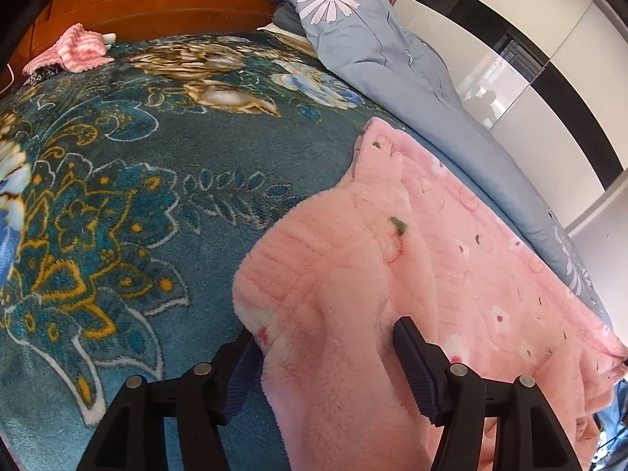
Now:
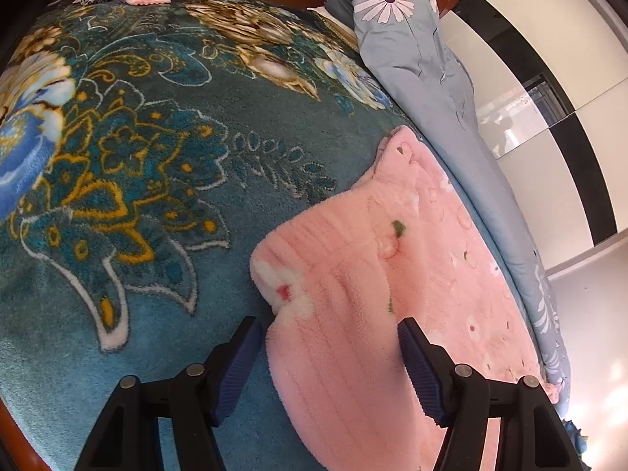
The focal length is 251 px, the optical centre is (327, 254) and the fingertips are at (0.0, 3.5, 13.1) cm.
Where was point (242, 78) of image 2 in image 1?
[192, 116]
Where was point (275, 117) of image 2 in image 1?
[229, 146]
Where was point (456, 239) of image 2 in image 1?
[463, 225]
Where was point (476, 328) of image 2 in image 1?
[504, 317]
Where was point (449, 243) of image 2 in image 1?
[456, 231]
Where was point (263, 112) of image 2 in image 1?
[215, 145]
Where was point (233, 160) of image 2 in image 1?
[184, 206]
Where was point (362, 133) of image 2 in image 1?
[334, 138]
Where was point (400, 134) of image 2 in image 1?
[372, 127]
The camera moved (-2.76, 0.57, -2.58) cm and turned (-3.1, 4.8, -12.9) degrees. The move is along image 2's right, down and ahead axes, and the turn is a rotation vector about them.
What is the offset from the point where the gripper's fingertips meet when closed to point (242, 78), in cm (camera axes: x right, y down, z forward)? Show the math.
Match in image 1: (192, 116)
Lens distortion: too large to triangulate
Depth ≈ 20.0 cm
Right of the camera ≈ -8.8 cm
Down from the camera ≈ -18.1 cm
From the fingertips = (right, down, depth) − fingertips = (-8.8, -18.1, 20.0) − (0.0, 3.5, 13.1) = (-8.8, -21.6, 6.9) cm
Between the fingers? no
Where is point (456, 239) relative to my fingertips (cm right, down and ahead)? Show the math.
Match in image 1: (463, 225)
Lens distortion: too large to triangulate
Depth ≈ 31.0 cm
Right of the camera ≈ 17.5 cm
Down from the camera ≈ -2.0 cm
From the fingertips = (right, down, depth) − fingertips = (17.5, -2.0, 31.0) − (0.0, 3.5, 13.1) = (17.5, -5.5, 17.9) cm
Between the fingers? no
